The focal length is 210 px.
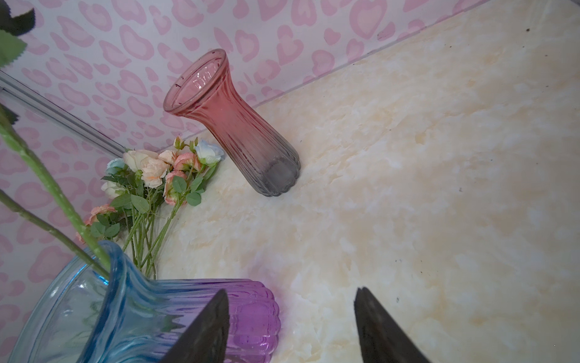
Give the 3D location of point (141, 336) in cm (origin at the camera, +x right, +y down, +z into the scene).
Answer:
(-10.5, 10.3, 14.8)

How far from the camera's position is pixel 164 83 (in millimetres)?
578

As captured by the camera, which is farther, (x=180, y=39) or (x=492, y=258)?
(x=180, y=39)

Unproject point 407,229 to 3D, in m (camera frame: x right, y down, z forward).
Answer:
(0.150, 0.057, 0.266)

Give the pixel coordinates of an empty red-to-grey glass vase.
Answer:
[232, 129]

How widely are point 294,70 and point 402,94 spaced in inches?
10.82

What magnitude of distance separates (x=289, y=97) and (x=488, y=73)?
370mm

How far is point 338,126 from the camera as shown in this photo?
0.40 m

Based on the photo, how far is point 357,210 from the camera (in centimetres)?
30.9

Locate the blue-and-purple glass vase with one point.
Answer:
[187,316]

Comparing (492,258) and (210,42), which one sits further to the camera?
(210,42)

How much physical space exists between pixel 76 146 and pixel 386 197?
37.13 inches

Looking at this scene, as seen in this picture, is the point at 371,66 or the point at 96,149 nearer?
the point at 371,66

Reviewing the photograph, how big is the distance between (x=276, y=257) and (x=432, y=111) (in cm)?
32.7

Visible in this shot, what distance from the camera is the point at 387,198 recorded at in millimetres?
297

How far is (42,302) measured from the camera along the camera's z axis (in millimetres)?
159

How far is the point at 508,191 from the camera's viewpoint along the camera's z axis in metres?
0.24

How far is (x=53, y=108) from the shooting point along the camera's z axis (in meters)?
0.64

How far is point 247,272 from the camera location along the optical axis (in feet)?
1.14
